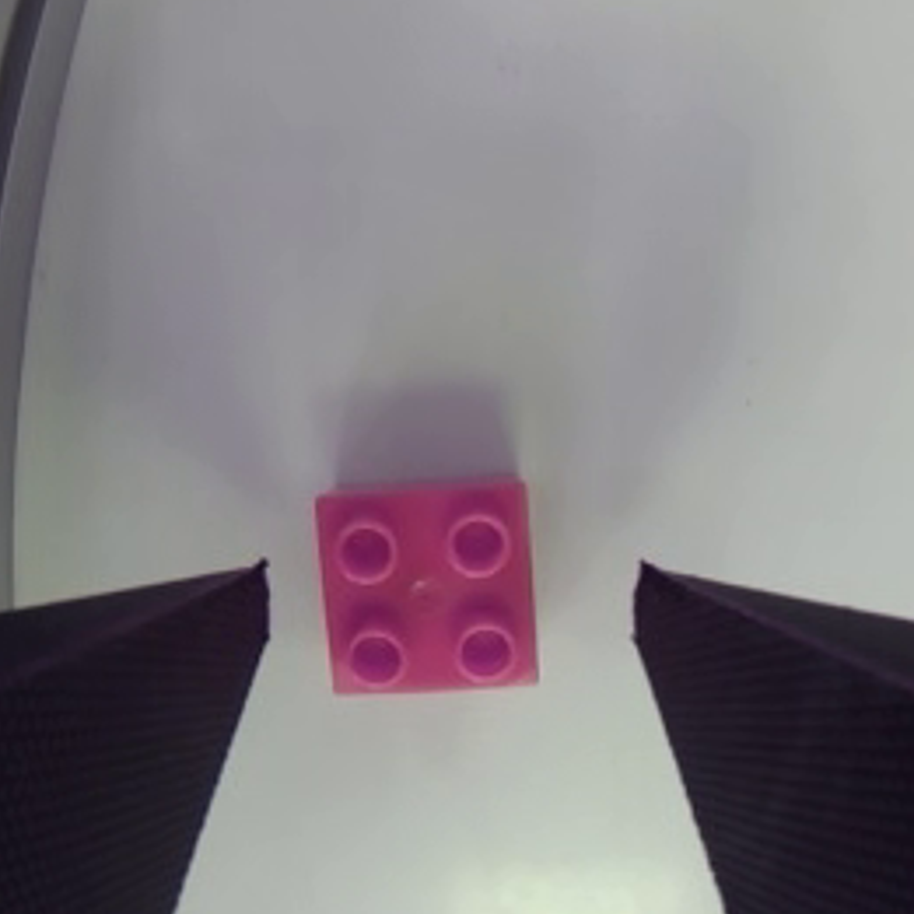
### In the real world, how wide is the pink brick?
3.0 cm

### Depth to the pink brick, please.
11.4 cm

